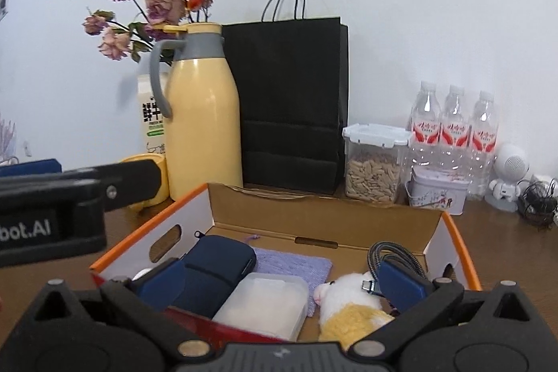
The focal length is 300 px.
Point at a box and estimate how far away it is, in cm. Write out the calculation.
Pixel: (377, 149)
Edge pixels: (346, 158), (401, 166)
Size in pixels = sqrt((401 - 346)**2 + (166 - 158)**2) = 56 px
Real size ~ 9.7 cm
Depth = focal length * real size / size in pixels = 300 * 9.7 / 56 = 52.0 cm
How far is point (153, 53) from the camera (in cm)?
38.7
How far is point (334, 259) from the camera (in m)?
0.365
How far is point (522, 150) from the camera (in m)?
0.456
